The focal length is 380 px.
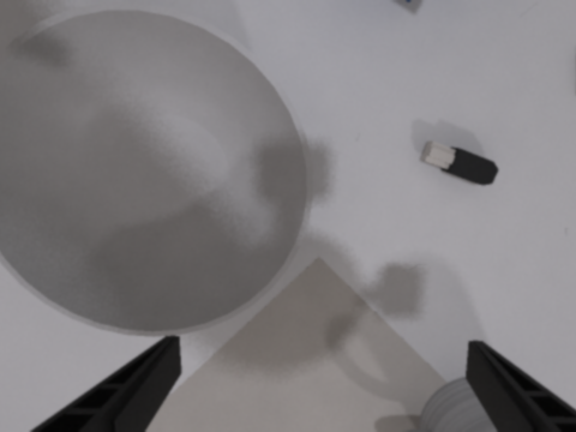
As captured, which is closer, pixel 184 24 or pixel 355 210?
pixel 184 24

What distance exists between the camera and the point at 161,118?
8.32 inches

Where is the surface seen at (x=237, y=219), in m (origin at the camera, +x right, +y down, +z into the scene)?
(-0.029, 0.002, 0.223)

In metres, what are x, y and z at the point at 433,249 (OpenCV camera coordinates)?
(0.093, 0.021, 0.238)

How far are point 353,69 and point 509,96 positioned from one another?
0.10 metres

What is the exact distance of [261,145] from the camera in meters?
0.21

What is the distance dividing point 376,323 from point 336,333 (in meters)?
0.03

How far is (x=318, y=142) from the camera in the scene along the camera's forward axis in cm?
22.0

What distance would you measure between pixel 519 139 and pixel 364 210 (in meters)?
0.10

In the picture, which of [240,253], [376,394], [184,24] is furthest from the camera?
[376,394]

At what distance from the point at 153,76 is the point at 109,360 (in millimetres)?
173

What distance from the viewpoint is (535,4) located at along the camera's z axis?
205 millimetres

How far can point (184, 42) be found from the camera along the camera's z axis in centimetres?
17.9

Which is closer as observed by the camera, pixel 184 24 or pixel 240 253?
pixel 184 24

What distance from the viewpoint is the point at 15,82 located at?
177 millimetres

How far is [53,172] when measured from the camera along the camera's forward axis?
0.21 m

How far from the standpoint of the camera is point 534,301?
24.9 centimetres
